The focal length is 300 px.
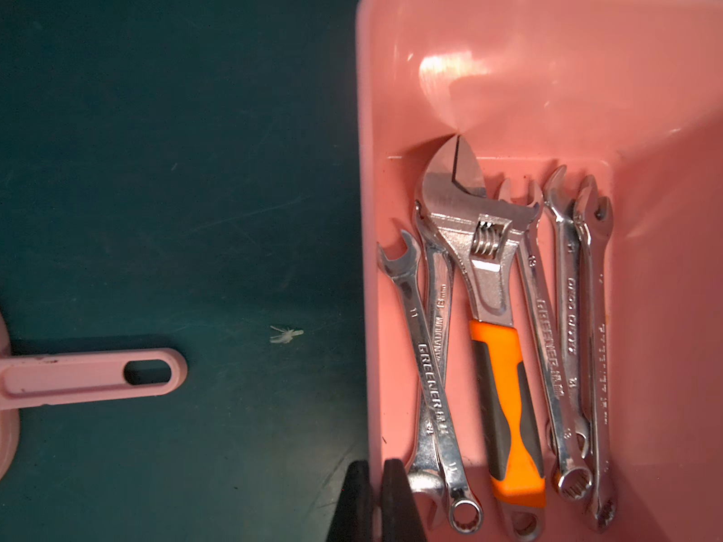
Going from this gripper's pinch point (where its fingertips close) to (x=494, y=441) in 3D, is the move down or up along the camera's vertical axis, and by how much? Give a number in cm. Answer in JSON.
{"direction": "down", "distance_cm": 3.3}

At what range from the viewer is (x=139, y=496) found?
16.0 centimetres

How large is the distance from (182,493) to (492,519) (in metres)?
0.17

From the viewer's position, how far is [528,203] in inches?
6.14

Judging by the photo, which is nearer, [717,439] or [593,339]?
[717,439]

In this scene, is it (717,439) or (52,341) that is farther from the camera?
(52,341)

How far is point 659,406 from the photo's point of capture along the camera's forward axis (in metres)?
0.14

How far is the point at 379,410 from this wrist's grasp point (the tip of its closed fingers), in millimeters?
25

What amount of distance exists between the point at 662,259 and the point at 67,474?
1.025 ft

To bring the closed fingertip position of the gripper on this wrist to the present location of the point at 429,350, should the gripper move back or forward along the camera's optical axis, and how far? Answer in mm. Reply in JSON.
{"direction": "forward", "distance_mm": 63}

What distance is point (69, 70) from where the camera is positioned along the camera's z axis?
157 mm

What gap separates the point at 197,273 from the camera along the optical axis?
15.9 centimetres

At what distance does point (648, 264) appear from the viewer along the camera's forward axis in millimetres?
144

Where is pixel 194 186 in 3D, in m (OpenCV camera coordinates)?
(-0.082, -0.039, 0.159)

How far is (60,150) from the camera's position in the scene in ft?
0.52

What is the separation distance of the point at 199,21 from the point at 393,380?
0.637ft

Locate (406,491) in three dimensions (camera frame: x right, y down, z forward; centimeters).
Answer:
(1.1, 5.0, 7.1)

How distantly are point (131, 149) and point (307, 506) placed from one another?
0.19 metres

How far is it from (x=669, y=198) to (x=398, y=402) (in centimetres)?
16.3

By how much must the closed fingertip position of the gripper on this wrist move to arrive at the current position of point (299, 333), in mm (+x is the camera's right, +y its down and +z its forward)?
(-39, -23, 67)

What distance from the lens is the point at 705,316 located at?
122 mm

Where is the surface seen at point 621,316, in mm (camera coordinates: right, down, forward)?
(144, 24, 156)

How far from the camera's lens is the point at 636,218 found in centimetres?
14.9

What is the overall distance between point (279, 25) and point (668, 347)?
241 mm
